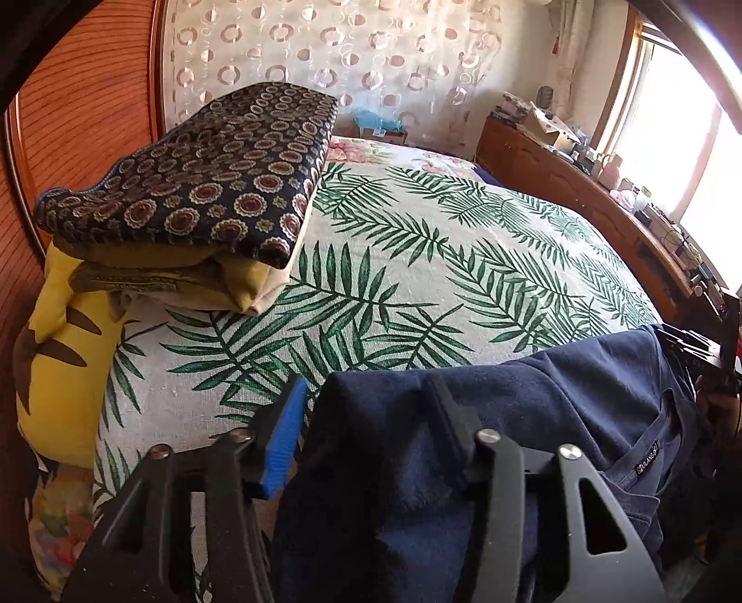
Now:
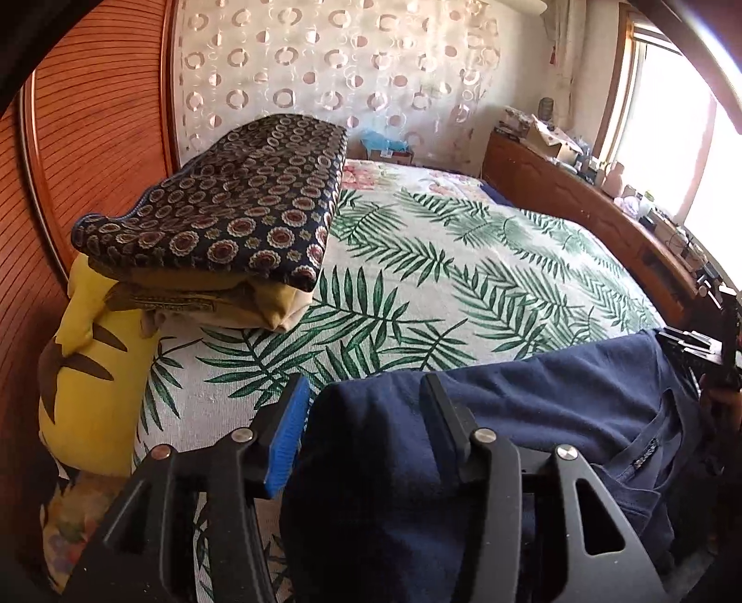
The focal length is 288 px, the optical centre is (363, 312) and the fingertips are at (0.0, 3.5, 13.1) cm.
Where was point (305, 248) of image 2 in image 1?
[278, 218]
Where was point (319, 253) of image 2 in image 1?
[296, 224]
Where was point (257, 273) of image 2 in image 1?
[223, 247]
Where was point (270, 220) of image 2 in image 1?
[239, 185]
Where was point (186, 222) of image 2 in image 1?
[148, 191]
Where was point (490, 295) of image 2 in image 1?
[487, 279]
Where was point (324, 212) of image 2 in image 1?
[305, 179]
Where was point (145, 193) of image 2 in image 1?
[115, 164]
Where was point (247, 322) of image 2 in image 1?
[215, 304]
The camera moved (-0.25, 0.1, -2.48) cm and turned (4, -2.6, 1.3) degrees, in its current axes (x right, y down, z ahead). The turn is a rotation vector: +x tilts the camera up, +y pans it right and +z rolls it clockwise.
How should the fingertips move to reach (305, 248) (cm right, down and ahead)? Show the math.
In image 1: (278, 218)
Lens distortion: too large to triangulate
Depth: about 15.4 cm
Right of the camera = (x - centre x) * depth / focal length = (305 - 363) * 15.4 / 288 = -3.1 cm
Down from the camera = (y - centre y) * depth / focal length = (248 - 312) * 15.4 / 288 = -3.4 cm
Offset = (right, down, depth) - fingertips = (-3.1, -3.4, 15.4) - (0.0, 3.5, 13.1) = (-3.1, -6.9, 2.3) cm
Would closing now pinch that exact spot? no
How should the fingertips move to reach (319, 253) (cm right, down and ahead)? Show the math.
In image 1: (296, 224)
Lens distortion: too large to triangulate
Depth: about 16.1 cm
Right of the camera = (x - centre x) * depth / focal length = (319 - 363) * 16.1 / 288 = -2.5 cm
Down from the camera = (y - centre y) * depth / focal length = (253 - 312) * 16.1 / 288 = -3.3 cm
Offset = (right, down, depth) - fingertips = (-2.5, -3.3, 16.1) - (0.0, 3.5, 13.1) = (-2.5, -6.8, 3.0) cm
Would closing now pinch that exact spot? no
